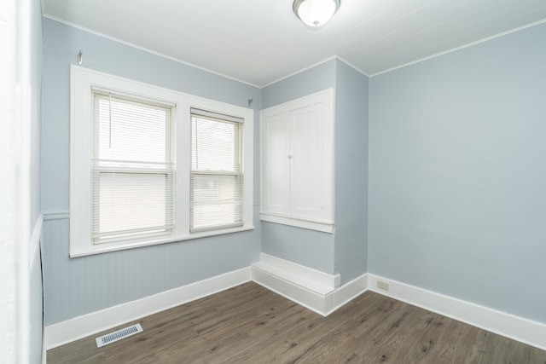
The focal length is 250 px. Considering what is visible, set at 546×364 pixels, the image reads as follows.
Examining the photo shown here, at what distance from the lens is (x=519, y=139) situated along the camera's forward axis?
2182mm

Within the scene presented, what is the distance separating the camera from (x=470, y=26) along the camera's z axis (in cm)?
215

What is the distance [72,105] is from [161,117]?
77 centimetres

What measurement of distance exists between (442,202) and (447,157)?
1.55 ft

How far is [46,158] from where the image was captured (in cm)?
204

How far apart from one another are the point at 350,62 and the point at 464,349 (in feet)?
9.64

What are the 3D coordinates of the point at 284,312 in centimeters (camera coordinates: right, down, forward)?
(12, 137, 261)

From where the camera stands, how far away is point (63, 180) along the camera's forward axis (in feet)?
6.97

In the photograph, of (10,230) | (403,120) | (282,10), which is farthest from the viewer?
(403,120)

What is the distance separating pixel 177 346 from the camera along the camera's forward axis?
2.09 metres

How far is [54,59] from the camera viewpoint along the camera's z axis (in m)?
2.07

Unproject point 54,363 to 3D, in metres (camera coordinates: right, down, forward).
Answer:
(-1.64, 1.36, 1.86)

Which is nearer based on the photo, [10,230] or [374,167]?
[10,230]

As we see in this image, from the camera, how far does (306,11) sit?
6.03ft

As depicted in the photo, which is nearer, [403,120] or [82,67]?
[82,67]

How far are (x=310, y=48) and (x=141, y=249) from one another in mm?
2681

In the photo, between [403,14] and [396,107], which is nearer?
[403,14]

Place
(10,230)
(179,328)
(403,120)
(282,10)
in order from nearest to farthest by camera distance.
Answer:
1. (10,230)
2. (282,10)
3. (179,328)
4. (403,120)

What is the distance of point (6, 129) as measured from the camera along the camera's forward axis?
0.43 m

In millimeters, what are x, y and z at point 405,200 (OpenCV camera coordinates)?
(1529, 216, 2869)

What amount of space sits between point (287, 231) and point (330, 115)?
1.52m

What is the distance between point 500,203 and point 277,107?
2557mm

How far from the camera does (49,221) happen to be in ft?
6.73
